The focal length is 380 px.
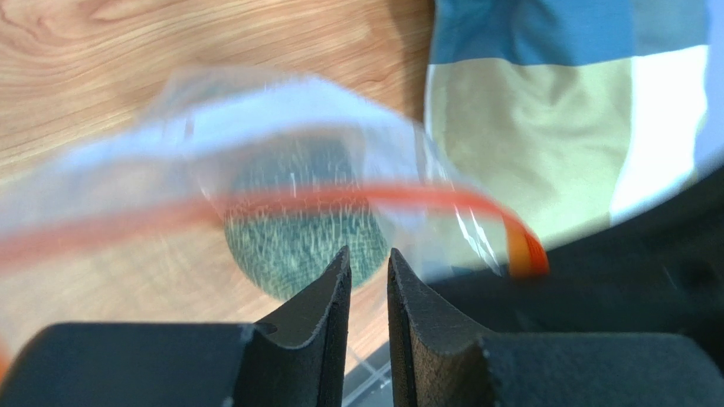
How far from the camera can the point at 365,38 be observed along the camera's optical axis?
1.175ft

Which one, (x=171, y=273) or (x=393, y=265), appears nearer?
(x=393, y=265)

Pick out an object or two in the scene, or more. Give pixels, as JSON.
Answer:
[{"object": "blurred strip", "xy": [341, 195]}]

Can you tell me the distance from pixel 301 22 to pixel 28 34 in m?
0.183

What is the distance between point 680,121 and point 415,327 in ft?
1.335

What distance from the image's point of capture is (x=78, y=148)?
25.8 centimetres

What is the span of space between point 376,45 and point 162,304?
0.291 metres

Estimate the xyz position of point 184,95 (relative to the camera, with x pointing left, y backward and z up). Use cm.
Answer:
(13.1, -28.6, 8.0)

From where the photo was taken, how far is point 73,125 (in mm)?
255

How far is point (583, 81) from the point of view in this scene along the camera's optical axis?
29.7 centimetres

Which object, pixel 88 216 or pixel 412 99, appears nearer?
pixel 88 216

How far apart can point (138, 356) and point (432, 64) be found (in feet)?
1.206

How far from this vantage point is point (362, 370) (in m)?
0.397

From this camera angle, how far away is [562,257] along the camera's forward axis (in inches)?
4.47

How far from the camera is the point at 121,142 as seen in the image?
0.886 ft

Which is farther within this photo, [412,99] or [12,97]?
[412,99]

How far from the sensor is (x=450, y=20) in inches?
13.35

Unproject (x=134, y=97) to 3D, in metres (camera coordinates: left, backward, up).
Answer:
(0.159, -0.271, 0.075)
